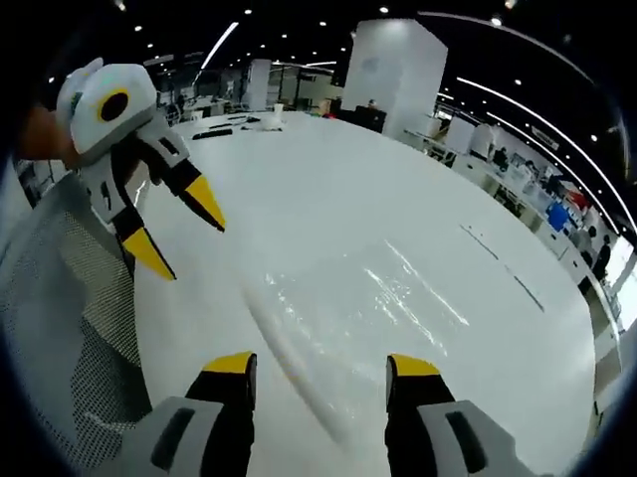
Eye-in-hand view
Subtracting the depth of point (319, 288) from that of point (181, 213) gives 5.9 cm.
Measured from the camera, the closer of point (320, 247) and the stiffer seal strip @ (294, 373) is the stiffer seal strip @ (294, 373).
From the camera's viewpoint, the closer of point (467, 112) and point (438, 135) is point (438, 135).
The depth at point (394, 302) is 22.1 cm.
Along the camera's viewing axis, point (345, 147) is 66.9 cm out.
